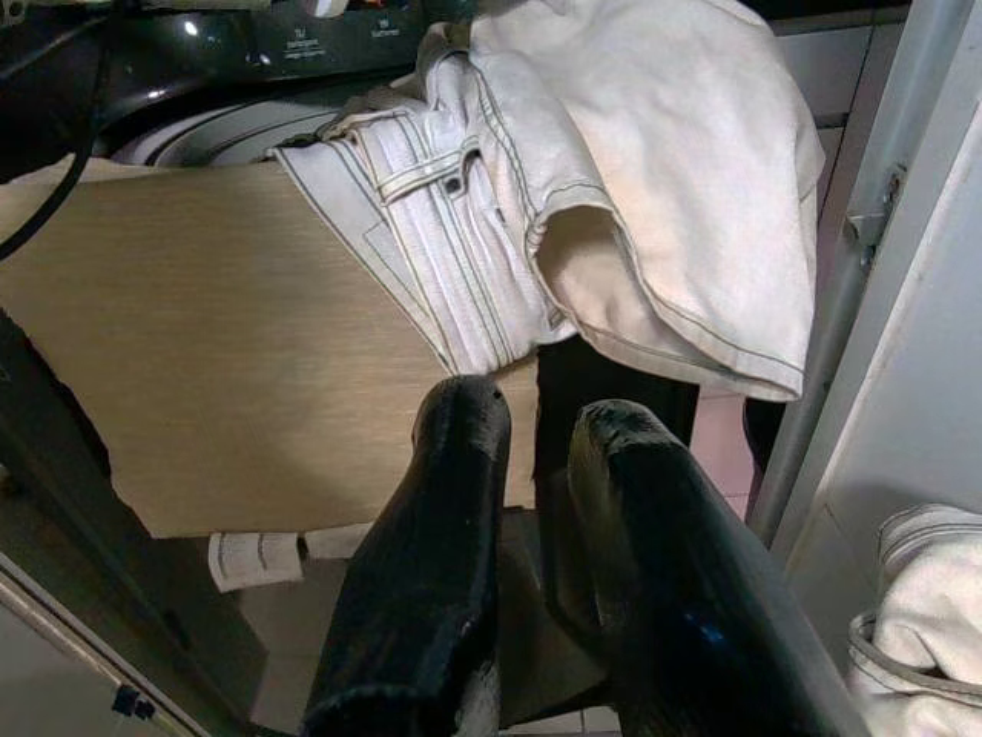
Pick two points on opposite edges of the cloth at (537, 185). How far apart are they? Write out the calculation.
True span ≈ 29.2 cm
Opposite edges: (288, 168), (814, 204)
Span in the image = √((814 - 288)² + (204 - 168)²) = 527 px
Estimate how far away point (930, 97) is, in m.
0.287
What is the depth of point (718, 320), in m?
0.311
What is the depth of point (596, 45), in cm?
34.2
